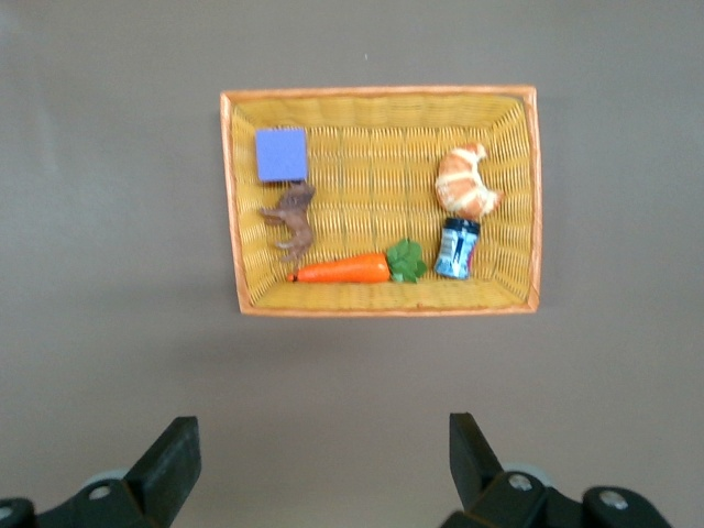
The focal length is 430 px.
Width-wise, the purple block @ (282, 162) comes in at 6 cm.
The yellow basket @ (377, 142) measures 39 cm across.
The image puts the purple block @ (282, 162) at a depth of 52 cm.
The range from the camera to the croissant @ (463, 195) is 55 cm.
